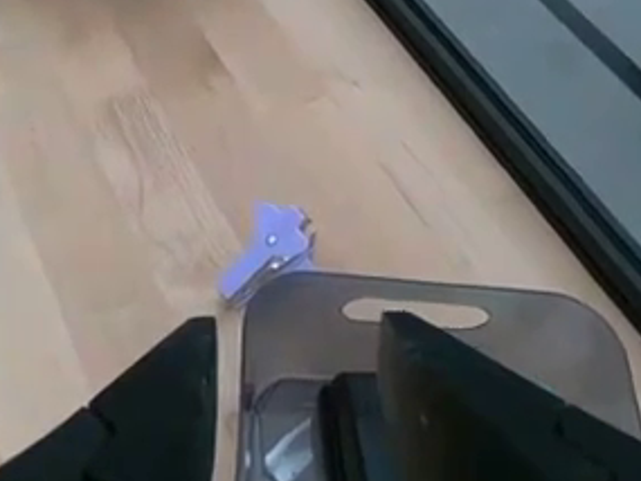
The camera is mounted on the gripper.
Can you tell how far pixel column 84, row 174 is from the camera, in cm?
In camera coordinates, pixel column 84, row 174 has a depth of 37.7 cm.
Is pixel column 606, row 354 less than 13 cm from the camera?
no
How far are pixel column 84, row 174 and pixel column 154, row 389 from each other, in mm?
The distance of pixel column 84, row 174 from pixel column 154, row 389 is about 323 mm.
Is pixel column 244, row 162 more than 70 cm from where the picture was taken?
no
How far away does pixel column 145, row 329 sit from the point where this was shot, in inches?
Pixel column 145, row 329 is at a depth of 13.3 in.
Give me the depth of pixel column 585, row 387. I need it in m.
The camera sees pixel column 585, row 387 at a depth of 0.282 m.
